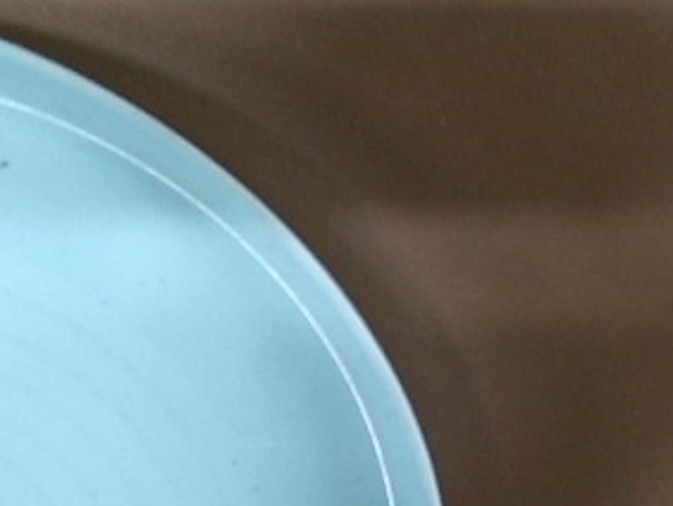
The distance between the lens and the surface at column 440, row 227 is 14 cm.
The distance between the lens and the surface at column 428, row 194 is 14 cm.
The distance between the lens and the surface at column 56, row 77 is 14 cm.
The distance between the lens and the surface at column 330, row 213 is 14 cm.
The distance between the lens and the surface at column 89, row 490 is 16 cm.
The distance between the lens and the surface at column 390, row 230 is 14 cm.
